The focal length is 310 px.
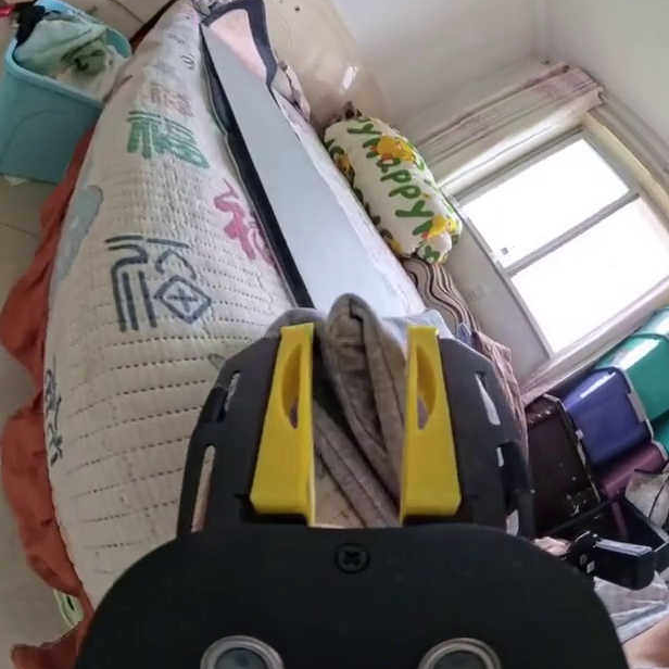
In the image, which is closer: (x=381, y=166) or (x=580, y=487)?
(x=580, y=487)

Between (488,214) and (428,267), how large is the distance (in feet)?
2.944

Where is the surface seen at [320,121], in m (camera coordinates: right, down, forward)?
(-0.122, -1.507, 1.852)

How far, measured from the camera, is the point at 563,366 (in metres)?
1.439

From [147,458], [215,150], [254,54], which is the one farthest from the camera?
[254,54]

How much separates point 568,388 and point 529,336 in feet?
1.539

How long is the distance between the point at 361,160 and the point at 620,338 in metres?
1.863

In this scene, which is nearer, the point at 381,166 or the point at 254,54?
the point at 254,54

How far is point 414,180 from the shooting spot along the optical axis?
1.544 metres

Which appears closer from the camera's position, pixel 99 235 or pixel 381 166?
pixel 99 235

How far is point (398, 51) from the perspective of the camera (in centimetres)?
157.6

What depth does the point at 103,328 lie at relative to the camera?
13.9 centimetres

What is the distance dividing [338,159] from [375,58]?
928 millimetres

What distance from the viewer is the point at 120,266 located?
158mm

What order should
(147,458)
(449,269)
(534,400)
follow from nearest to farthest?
(147,458) → (534,400) → (449,269)

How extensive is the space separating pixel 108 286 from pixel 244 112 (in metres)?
0.503

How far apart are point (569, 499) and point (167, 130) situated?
170.6 centimetres

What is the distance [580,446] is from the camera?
102.4 cm

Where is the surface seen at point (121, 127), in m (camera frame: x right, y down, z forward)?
(-0.217, -0.199, 0.217)

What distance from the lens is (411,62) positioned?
1678mm

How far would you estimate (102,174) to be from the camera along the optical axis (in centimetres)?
18.7

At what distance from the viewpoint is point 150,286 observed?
16.3 centimetres

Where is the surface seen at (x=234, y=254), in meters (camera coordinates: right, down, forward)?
(-0.082, -0.064, 0.236)
